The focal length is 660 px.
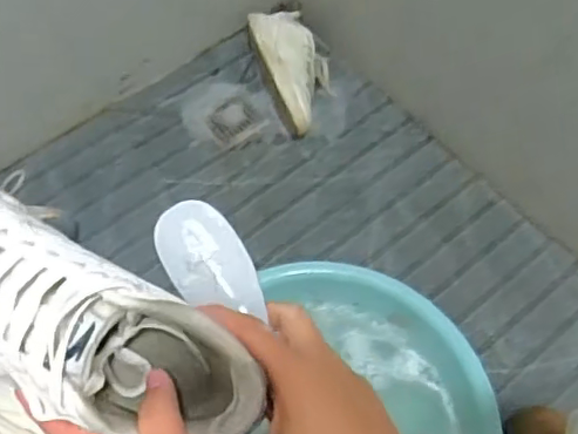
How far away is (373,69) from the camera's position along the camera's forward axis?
1.086m

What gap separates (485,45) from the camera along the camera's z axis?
0.910 m

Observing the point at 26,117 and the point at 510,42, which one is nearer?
the point at 510,42

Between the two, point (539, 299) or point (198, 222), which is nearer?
point (198, 222)

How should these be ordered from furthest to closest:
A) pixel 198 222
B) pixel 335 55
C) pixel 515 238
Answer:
pixel 335 55 → pixel 515 238 → pixel 198 222

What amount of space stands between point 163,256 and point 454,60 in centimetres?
68.7

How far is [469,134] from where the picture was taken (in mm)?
1016

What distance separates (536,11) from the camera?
32.06 inches

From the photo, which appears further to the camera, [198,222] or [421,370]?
[421,370]

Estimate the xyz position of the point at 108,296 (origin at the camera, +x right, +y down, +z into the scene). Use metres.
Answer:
(-0.087, 0.038, 0.315)

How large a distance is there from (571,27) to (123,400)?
26.34 inches

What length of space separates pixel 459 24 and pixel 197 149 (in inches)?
17.11

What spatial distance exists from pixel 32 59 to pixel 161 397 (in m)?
0.760

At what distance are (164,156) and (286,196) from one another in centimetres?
20.3

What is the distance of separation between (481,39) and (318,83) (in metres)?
0.284

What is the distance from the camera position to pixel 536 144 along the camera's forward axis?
921mm

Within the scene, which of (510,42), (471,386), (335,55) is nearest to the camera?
(471,386)

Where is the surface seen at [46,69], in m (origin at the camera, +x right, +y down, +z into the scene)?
(-0.367, -0.222, 0.979)

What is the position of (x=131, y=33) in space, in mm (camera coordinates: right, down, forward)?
(-249, -291, 1032)

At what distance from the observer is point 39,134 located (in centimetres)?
102.5

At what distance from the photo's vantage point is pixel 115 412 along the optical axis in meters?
0.374

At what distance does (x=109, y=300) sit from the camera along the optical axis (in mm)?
315

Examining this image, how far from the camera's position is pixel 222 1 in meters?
1.073
